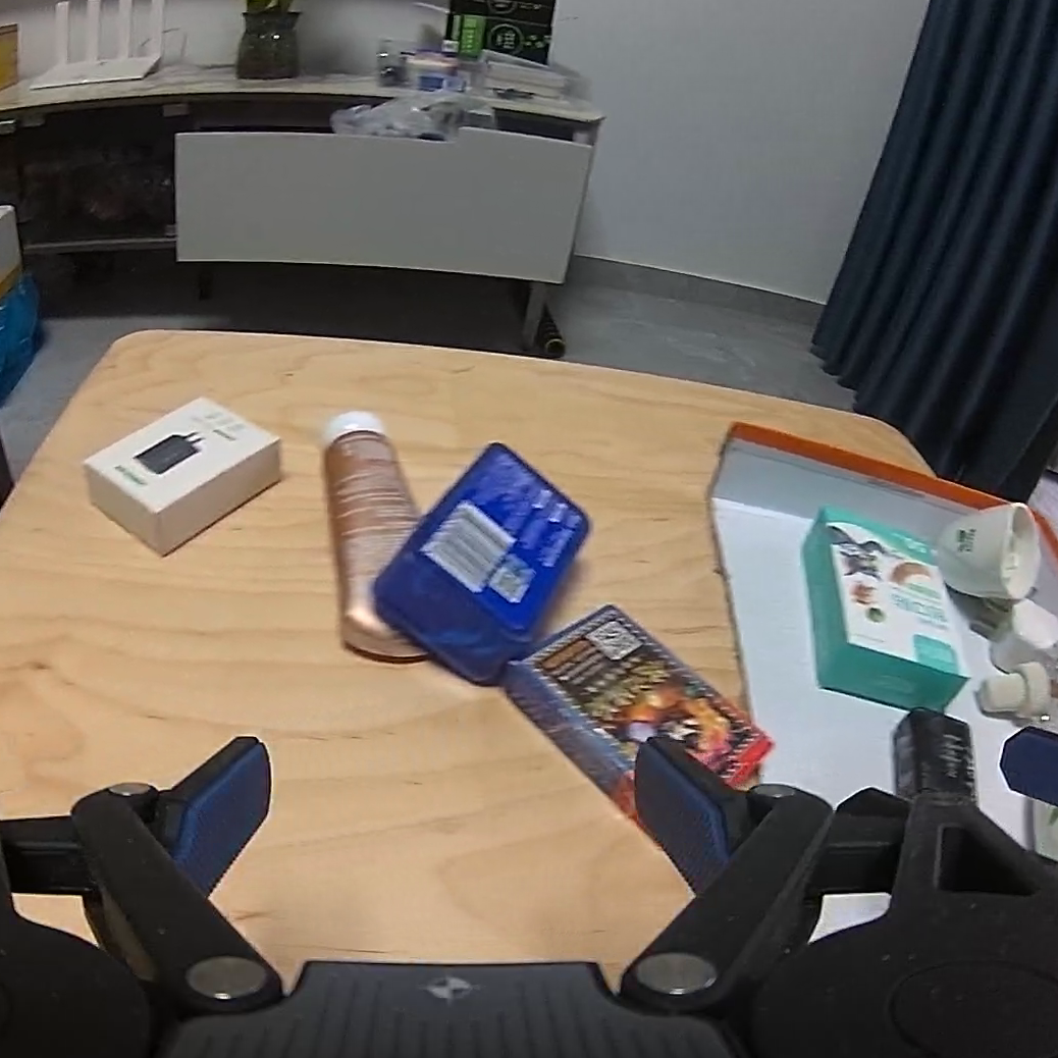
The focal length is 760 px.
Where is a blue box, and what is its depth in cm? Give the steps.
Position in the image: (471, 582)
Edge pixels: (424, 517), (546, 609)
Size in the image = √((546 − 424)² + (609 − 517)²) = 153 px
Physical size ≈ 5.8 cm
Depth = focal length × physical size / size in the image = 760 × 5.8 / 153 = 28.8 cm
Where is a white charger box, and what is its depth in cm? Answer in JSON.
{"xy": [200, 463], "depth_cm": 32.9}
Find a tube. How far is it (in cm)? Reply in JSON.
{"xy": [369, 504], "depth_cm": 32.3}
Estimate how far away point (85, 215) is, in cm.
110.2
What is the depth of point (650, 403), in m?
0.478
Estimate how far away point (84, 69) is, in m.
1.047
